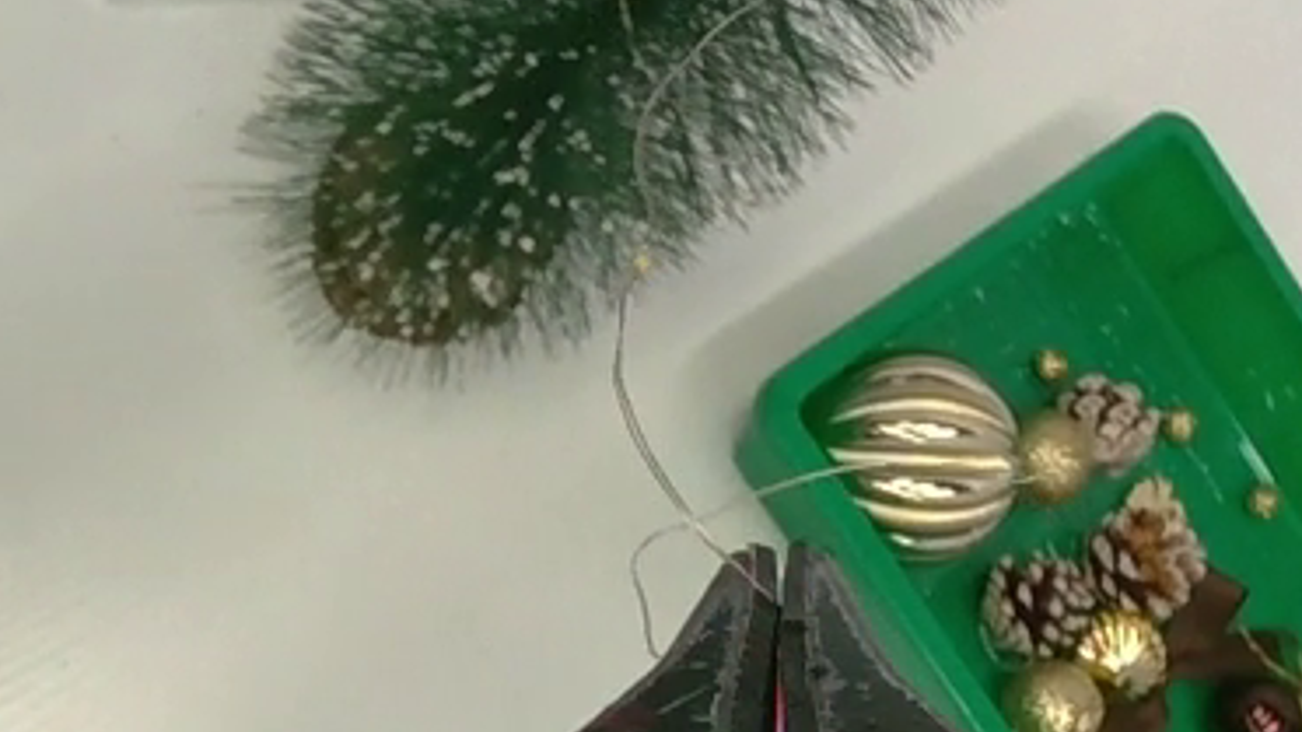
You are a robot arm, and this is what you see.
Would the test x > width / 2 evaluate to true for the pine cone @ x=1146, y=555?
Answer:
Yes.
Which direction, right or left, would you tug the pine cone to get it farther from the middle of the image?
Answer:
Right.
